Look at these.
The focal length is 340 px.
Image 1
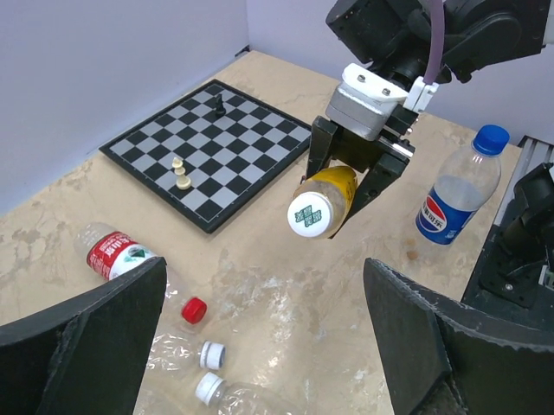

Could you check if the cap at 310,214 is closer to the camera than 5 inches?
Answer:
No.
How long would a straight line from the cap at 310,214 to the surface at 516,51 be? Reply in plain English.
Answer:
The Euclidean distance from the cap at 310,214 to the surface at 516,51 measures 8.7 inches.
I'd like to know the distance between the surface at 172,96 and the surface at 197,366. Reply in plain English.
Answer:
From the surface at 172,96 to the surface at 197,366 it is 25.4 inches.
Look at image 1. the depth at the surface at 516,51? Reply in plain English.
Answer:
As far as I can tell, the surface at 516,51 is 10.6 inches from the camera.
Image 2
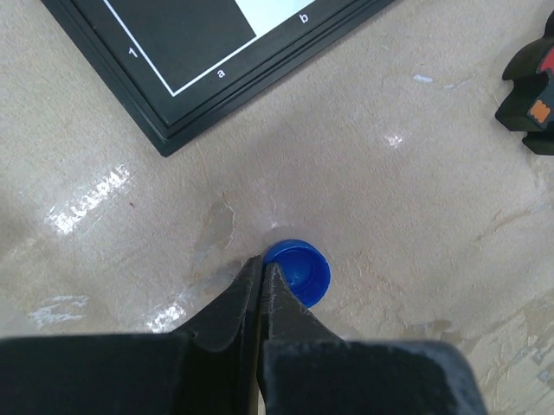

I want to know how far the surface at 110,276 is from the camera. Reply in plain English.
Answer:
The picture puts the surface at 110,276 at a depth of 5.7 inches.
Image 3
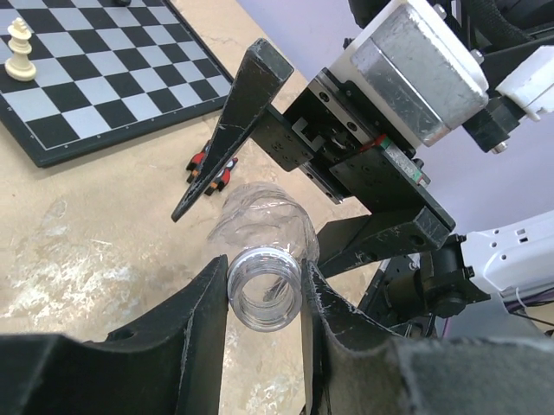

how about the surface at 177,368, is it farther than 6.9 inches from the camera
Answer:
No.
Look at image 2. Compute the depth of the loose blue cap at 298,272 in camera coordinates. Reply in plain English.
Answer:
Looking through the camera, the loose blue cap at 298,272 is about 6.2 inches away.
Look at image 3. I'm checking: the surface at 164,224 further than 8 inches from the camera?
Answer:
Yes.
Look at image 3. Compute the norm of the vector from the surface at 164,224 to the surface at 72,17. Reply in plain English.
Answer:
Taking depth into account, the surface at 164,224 and the surface at 72,17 are 11.5 inches apart.
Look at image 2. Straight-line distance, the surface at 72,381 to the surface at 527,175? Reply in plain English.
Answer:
The surface at 527,175 lies at a distance from the surface at 72,381 of about 8.3 inches.
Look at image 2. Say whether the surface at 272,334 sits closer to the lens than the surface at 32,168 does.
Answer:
Yes.
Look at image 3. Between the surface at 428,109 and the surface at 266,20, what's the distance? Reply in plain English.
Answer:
The surface at 428,109 and the surface at 266,20 are 27.3 inches apart.
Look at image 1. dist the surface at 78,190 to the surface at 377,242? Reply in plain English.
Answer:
The vector from the surface at 78,190 to the surface at 377,242 has a length of 21.4 inches.
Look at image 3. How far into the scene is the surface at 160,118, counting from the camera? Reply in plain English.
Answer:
The camera is separated from the surface at 160,118 by 16.7 inches.
